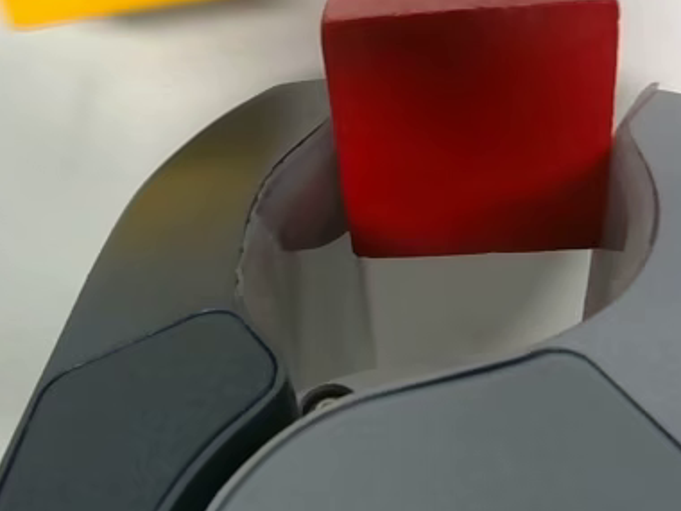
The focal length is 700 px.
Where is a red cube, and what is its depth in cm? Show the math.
Position in the image: (470, 99)
Edge pixels: (331, 107), (615, 88)
Span in the image = √((615 − 331)² + (107 − 88)²) = 285 px
Physical span ≈ 3.8 cm
Distance = focal length × physical span ÷ span in the image = 700 × 3.8 ÷ 285 = 9.3 cm
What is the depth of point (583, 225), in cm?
10.4
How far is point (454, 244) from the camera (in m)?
0.106
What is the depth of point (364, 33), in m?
0.092
